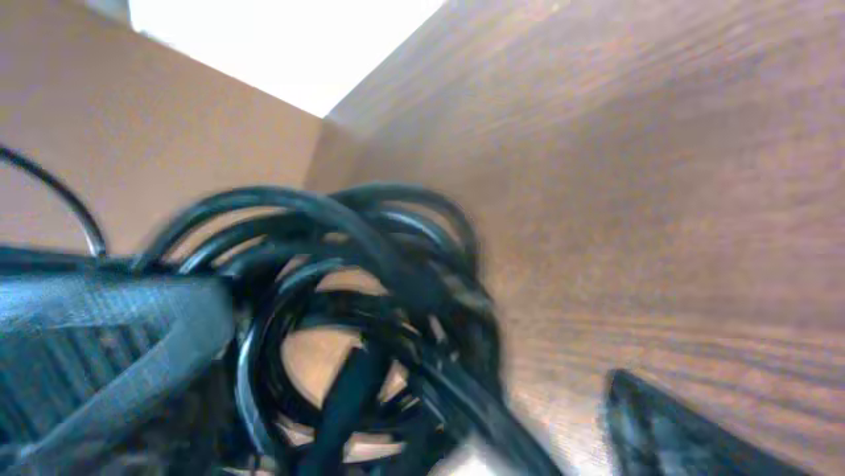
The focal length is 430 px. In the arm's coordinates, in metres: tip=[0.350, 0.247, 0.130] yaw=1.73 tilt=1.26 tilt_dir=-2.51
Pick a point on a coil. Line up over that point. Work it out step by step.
Coil: pixel (346, 307)
Spot straight below the gripper: (725, 445)
Gap right in the image: about -0.022 m
Gap up in the image: about 0.026 m
Image right, in the arm's axes = (cos(yaw), sin(yaw)) = (cos(1.73), sin(1.73)) = (-0.159, 0.987)
Image up, in the arm's axes = (-sin(yaw), cos(yaw)) = (-0.987, -0.159)
Move = gap right * image right + gap up * image up = -0.022 * (-0.159, 0.987) + 0.026 * (-0.987, -0.159) = (-0.022, -0.026) m
Goal = tip + move = (0.350, 0.247) + (-0.022, -0.026) = (0.328, 0.221) m
Distance to move = sqrt((-0.022)^2 + (-0.026)^2) = 0.034 m
Lined up before moving (within 0.02 m)? 0.034 >= 0.02, so no
